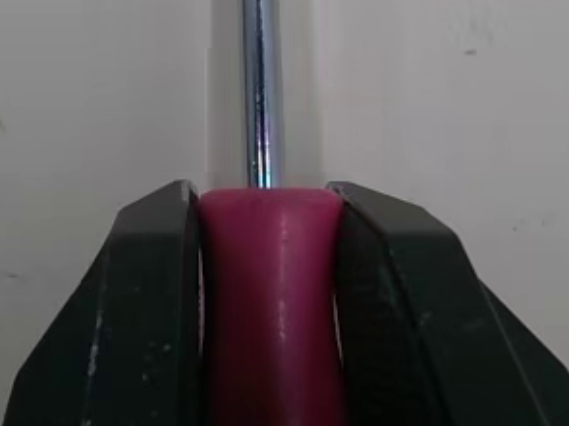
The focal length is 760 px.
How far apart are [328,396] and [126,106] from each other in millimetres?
52

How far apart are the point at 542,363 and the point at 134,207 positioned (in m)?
0.046

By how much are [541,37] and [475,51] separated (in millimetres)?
11

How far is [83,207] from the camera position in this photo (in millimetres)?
109

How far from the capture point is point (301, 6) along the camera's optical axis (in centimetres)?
11.5

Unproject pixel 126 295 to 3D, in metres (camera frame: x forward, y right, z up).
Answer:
(0.070, -0.015, -0.008)

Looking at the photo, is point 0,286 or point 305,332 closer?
point 305,332

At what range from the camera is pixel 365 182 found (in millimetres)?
112

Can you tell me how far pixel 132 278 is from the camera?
7.1 cm

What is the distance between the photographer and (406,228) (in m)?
0.081

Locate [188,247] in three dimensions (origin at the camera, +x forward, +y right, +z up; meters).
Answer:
(0.079, -0.010, -0.004)

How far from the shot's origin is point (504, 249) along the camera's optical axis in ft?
0.370

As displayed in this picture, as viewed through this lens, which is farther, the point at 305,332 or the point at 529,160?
the point at 529,160

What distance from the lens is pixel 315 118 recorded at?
0.370 feet

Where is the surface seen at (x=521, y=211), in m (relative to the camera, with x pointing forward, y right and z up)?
(0.114, 0.034, 0.000)

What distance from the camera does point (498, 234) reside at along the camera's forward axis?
11.3cm

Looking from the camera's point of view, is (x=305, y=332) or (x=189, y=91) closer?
(x=305, y=332)

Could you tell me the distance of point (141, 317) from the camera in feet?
0.221

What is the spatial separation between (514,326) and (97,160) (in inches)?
2.51

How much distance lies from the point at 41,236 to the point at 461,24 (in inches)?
2.80
